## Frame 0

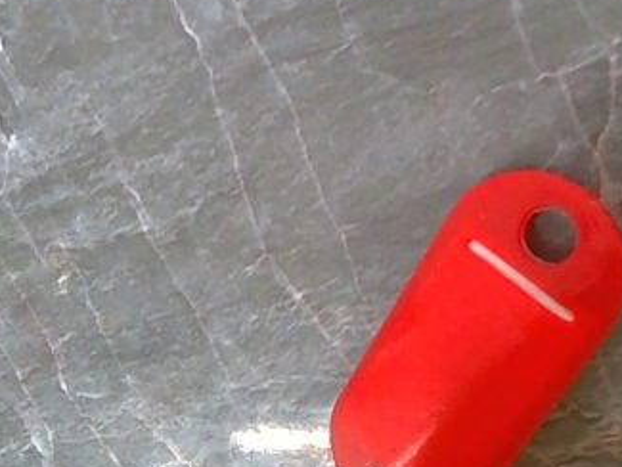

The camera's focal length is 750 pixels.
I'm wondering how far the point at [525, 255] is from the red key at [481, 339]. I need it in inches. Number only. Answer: 0.4
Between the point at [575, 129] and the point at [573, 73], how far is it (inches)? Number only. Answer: 0.2
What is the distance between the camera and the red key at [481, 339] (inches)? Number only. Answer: 3.1
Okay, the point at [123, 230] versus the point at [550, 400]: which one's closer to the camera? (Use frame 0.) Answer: point at [550, 400]
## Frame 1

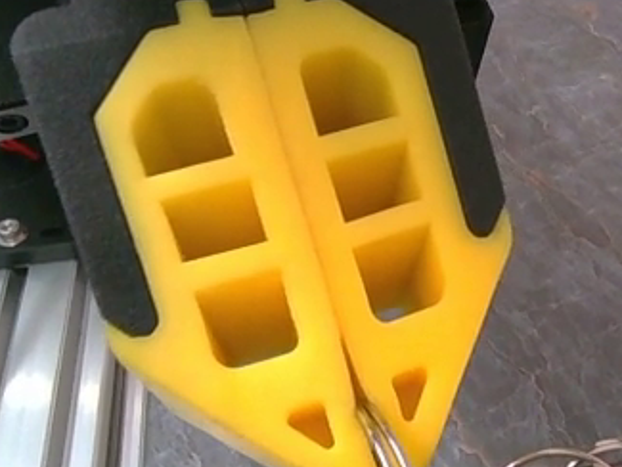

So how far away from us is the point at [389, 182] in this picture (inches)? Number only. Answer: 3.9
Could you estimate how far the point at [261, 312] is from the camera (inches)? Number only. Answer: 3.9
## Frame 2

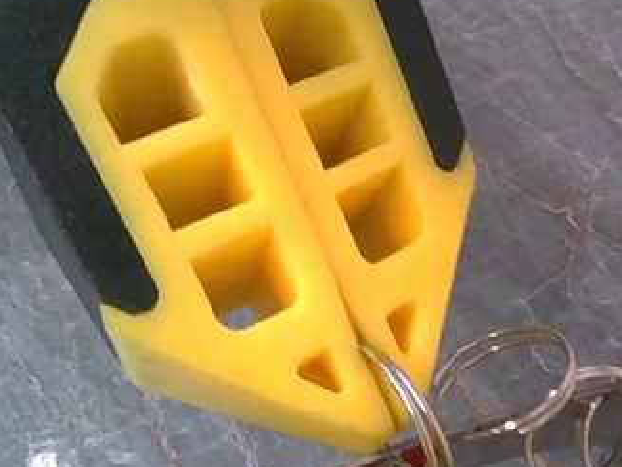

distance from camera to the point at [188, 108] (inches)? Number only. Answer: 3.7
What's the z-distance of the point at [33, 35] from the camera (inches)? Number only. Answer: 3.3
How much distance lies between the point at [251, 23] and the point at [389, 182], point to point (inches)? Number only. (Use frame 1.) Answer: 1.0
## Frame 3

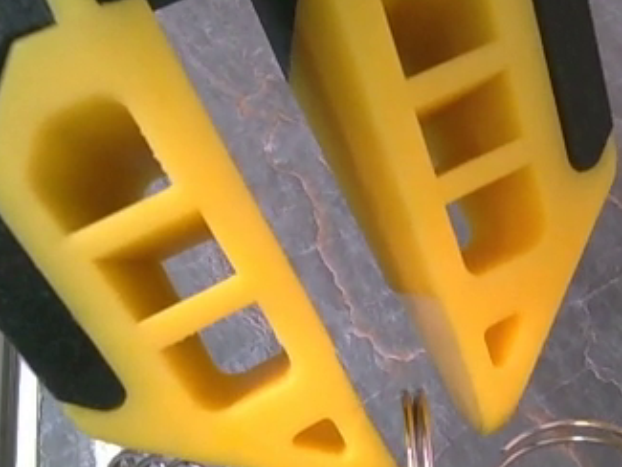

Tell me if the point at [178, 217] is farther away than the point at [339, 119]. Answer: no
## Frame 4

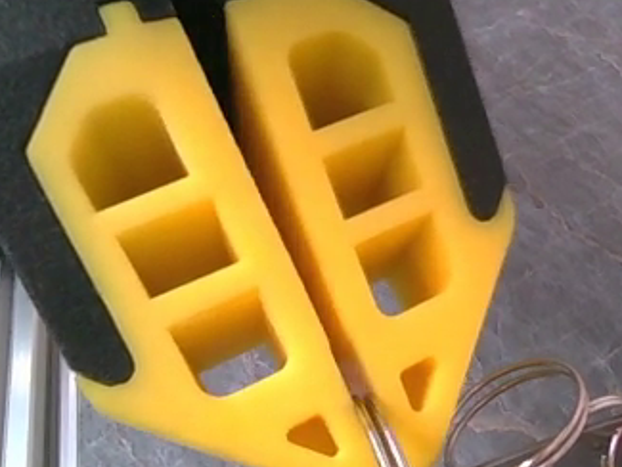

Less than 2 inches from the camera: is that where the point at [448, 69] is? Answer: no
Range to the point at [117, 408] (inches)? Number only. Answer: 3.3
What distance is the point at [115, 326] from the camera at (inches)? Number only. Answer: 3.3
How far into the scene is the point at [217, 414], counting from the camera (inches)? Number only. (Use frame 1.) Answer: 3.5
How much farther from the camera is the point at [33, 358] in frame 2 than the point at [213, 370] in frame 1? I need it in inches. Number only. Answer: 8.2
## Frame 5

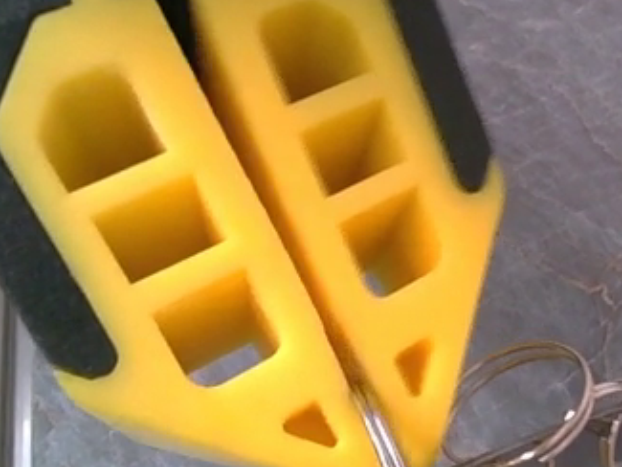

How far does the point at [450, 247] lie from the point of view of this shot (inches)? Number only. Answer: 3.5
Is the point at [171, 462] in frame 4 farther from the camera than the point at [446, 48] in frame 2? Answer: no
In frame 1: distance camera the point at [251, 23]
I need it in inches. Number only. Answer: 3.7
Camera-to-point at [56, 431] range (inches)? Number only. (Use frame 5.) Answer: 12.3
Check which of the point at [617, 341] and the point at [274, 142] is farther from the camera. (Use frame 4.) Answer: point at [617, 341]
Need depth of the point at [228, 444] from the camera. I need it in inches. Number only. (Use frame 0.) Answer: 4.2
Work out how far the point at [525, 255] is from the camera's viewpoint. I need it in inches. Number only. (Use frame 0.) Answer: 3.0
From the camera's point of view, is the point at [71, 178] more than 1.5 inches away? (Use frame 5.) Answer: yes
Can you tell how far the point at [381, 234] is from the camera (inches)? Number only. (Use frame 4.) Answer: 3.6
